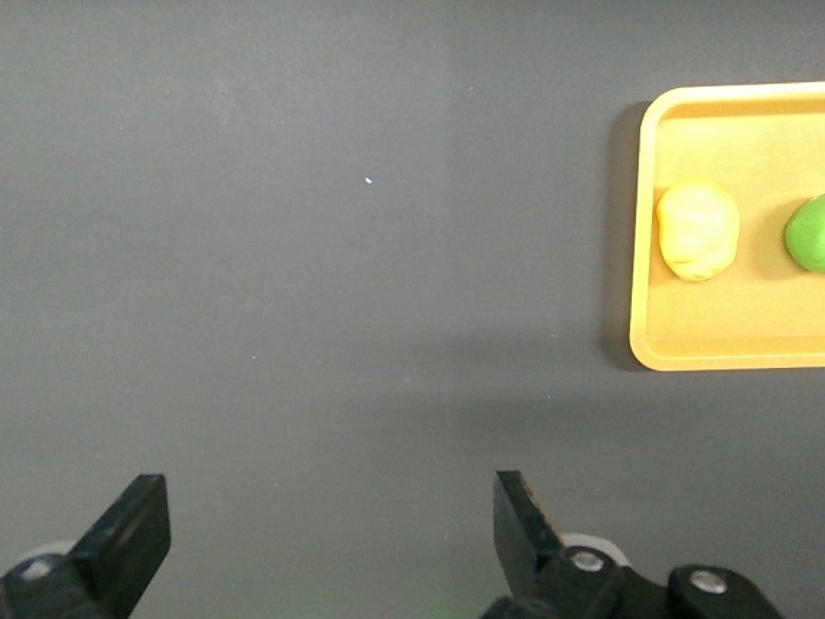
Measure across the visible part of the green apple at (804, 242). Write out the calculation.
True span ~ 6.1 cm
Opposite edges: (804, 204), (804, 269)
Span in the image = 269 - 204 = 65 px
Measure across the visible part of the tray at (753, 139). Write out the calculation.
True span ~ 26.3 cm
Opposite edges: (727, 87), (727, 368)
Span in the image = 368 - 87 = 281 px
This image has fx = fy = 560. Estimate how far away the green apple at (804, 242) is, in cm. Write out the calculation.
Depth = focal length * true span / span in the image = 560 * 6.1 / 65 = 52.6 cm
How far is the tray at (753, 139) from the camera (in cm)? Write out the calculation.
Depth = focal length * true span / span in the image = 560 * 26.3 / 281 = 52.4 cm
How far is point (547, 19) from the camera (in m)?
0.512
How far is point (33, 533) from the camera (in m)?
0.629
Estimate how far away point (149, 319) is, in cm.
57.7
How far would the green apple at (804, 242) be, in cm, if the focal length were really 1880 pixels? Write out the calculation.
Depth = focal length * true span / span in the image = 1880 * 6.1 / 65 = 176.4 cm
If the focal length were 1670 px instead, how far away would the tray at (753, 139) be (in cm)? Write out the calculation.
Depth = focal length * true span / span in the image = 1670 * 26.3 / 281 = 156.3 cm
